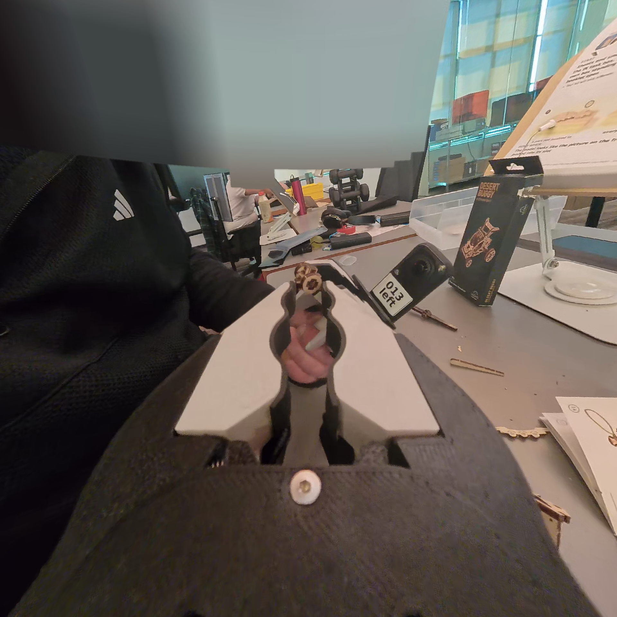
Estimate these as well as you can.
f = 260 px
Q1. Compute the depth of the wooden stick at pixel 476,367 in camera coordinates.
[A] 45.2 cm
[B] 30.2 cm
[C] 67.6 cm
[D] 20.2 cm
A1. [B]

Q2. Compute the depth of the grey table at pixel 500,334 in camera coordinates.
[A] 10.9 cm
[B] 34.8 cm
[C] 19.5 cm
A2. [B]

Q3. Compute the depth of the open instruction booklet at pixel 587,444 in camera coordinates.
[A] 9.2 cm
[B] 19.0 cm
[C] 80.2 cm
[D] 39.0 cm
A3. [B]

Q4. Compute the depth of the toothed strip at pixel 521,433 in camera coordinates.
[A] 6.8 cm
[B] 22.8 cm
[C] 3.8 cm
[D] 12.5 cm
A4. [B]

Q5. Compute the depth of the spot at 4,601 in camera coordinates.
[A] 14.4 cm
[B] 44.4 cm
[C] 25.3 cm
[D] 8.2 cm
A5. [A]

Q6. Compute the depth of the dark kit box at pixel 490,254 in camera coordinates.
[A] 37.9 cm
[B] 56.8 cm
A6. [A]

